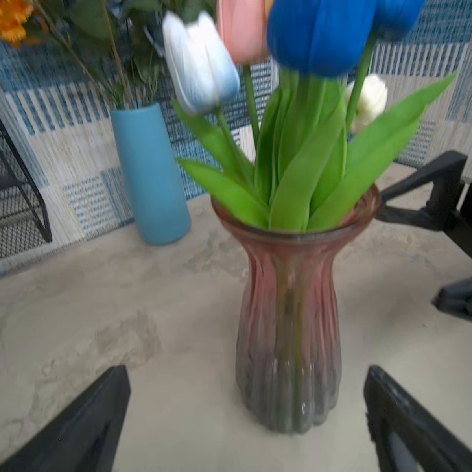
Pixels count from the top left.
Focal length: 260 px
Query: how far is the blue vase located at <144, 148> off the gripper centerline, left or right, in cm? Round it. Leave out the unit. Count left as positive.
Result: 14
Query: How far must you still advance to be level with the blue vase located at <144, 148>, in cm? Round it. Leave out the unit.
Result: 34
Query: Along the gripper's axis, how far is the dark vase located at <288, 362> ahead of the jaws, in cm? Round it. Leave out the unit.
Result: 7
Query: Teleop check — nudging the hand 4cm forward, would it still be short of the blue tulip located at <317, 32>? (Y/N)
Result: Y
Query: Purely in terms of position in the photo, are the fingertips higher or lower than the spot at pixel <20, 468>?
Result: higher
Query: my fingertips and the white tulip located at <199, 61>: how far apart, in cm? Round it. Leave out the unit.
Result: 13
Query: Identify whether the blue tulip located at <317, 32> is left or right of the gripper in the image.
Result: right
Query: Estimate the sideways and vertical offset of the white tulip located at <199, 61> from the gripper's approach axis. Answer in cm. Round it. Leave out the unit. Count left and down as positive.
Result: [2, -10]
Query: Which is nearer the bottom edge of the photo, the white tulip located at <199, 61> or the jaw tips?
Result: the jaw tips
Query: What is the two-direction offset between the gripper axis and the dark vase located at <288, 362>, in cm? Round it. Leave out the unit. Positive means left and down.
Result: [-3, 8]
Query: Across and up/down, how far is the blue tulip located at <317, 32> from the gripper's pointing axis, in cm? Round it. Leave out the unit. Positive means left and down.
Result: [-3, -10]
